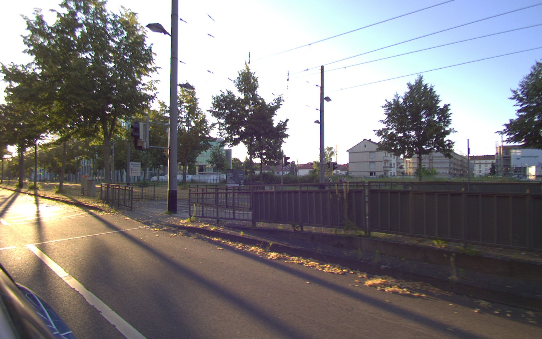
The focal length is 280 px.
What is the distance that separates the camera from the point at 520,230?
143 inches

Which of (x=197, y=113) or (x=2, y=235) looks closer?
(x=2, y=235)

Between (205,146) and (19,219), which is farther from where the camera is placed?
(205,146)

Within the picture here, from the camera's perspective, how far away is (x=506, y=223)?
3.73 metres

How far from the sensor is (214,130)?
30.8 m

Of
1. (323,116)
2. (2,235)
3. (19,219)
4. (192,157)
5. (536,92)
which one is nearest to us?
(2,235)

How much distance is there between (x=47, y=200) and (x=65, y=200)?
10.7ft

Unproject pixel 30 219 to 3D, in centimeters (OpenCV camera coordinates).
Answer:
(-864, 179, 1027)

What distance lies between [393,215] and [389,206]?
0.51 feet

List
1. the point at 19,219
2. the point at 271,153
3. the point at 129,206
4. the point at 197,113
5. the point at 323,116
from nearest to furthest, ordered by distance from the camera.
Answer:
the point at 19,219 < the point at 129,206 < the point at 323,116 < the point at 197,113 < the point at 271,153

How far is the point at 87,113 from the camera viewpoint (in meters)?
15.5

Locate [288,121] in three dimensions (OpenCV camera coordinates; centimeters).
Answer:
(177, -364, 2264)

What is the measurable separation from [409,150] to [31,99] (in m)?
27.7

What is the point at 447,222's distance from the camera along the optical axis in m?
4.18

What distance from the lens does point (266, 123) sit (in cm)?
2246

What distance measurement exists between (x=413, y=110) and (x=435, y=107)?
1.81 metres

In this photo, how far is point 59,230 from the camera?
26.2ft

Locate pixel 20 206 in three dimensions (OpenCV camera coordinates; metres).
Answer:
(-12.66, 1.91, 14.49)

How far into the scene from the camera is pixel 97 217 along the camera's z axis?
1049 cm

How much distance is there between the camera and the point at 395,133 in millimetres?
25673

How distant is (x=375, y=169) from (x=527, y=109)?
193ft

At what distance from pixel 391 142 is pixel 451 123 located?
5.37 metres

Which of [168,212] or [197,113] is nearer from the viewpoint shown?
[168,212]
